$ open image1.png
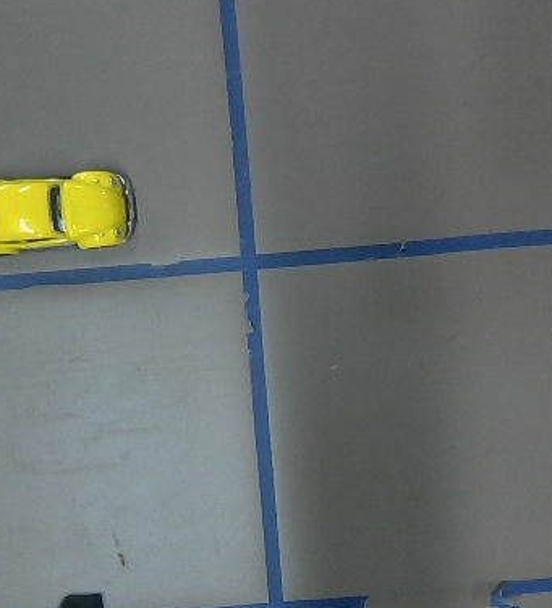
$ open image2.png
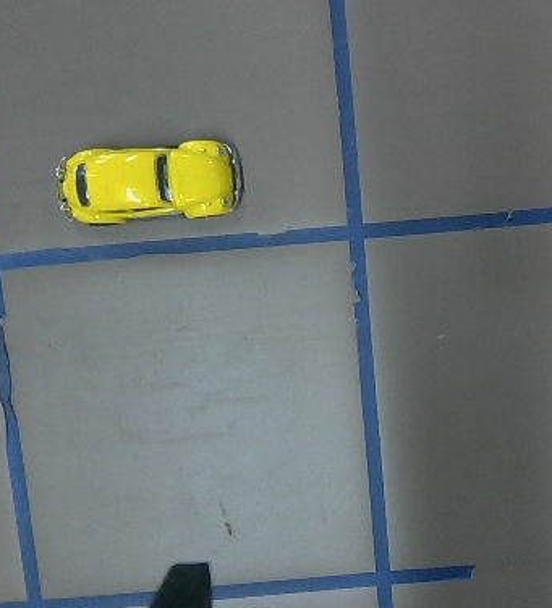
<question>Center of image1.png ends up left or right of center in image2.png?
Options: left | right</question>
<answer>right</answer>
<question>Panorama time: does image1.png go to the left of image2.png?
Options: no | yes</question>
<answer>no</answer>
